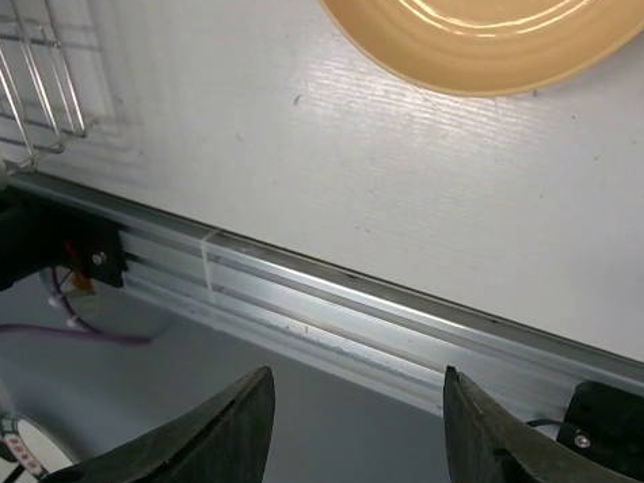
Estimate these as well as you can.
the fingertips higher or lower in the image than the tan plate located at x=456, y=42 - Lower
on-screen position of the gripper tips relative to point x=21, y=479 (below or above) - Above
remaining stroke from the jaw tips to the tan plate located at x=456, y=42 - 191 millimeters
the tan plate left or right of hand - Right
